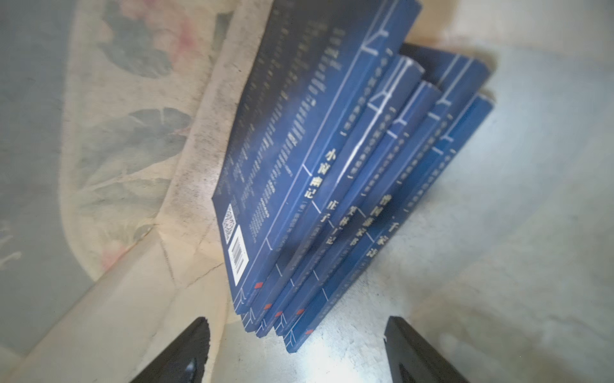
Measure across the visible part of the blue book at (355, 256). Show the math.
Actual span ~ 17.7 cm
Endpoints: (285, 342), (487, 98)
Apparent span = sqrt((487 - 285)**2 + (342 - 98)**2) = 317 px
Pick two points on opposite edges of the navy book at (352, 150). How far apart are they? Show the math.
Actual span ~ 14.0 cm
Endpoints: (258, 294), (412, 60)
Apparent span = sqrt((412 - 258)**2 + (294 - 60)**2) = 280 px
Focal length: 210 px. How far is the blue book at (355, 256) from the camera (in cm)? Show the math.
Depth = focal length * actual span / apparent span = 210 * 17.7 / 317 = 11.7 cm
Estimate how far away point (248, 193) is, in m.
0.15
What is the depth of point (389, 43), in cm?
7.3
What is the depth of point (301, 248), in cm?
11.8
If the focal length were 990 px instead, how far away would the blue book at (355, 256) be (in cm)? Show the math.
Depth = focal length * actual span / apparent span = 990 * 17.7 / 317 = 55.3 cm
